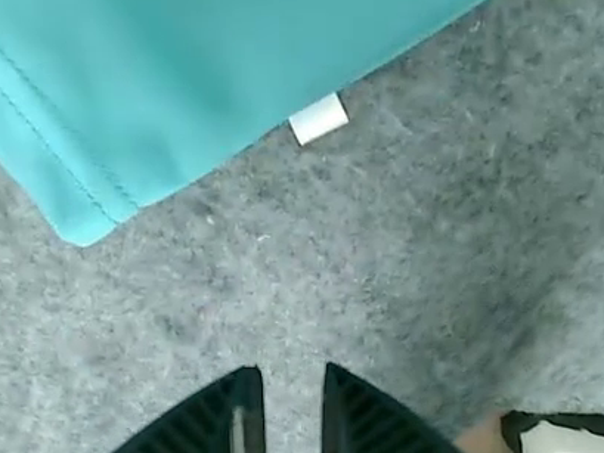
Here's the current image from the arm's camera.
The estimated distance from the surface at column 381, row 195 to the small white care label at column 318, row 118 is 3 centimetres.
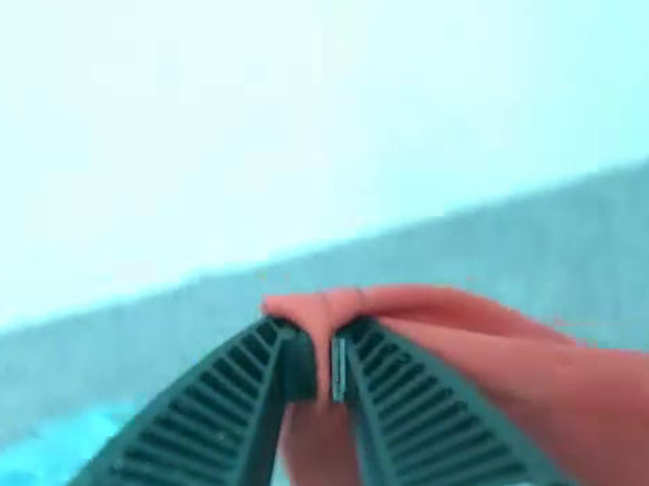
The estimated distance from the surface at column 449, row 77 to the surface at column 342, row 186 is 14 centimetres.
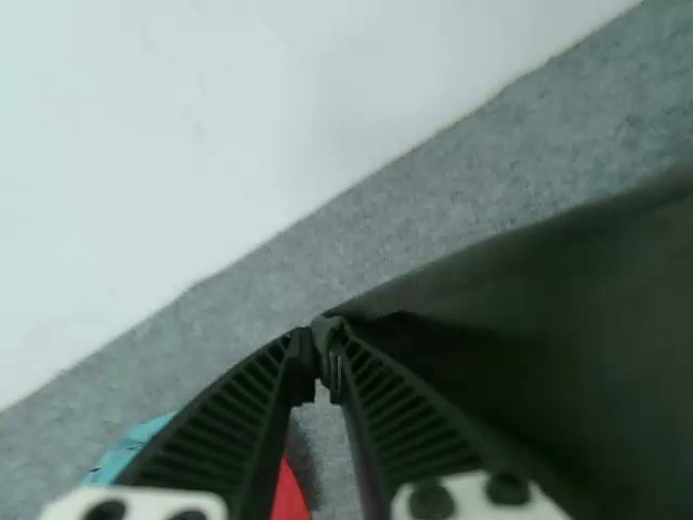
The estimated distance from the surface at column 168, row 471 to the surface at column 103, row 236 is 44 centimetres.
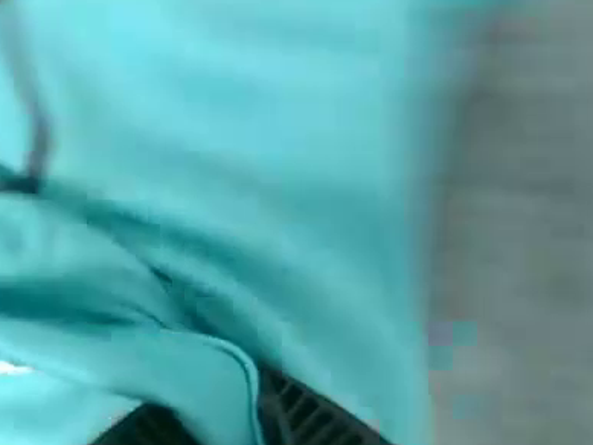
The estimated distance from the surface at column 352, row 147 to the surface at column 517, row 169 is 6 centimetres.
